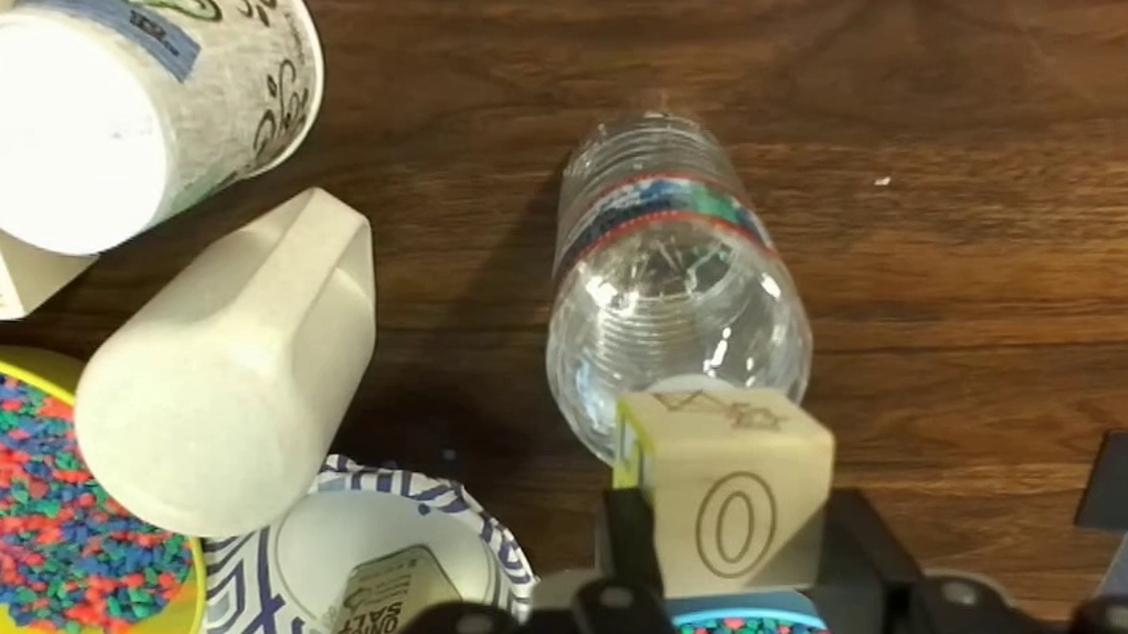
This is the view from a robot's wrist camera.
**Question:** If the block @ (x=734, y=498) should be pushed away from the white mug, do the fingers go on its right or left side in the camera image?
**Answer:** left

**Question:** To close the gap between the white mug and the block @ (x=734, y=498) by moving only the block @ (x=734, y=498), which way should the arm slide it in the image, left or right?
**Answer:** left

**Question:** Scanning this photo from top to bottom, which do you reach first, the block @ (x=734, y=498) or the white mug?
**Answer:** the white mug

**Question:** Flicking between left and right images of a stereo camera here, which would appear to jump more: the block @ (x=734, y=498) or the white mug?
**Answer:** the block

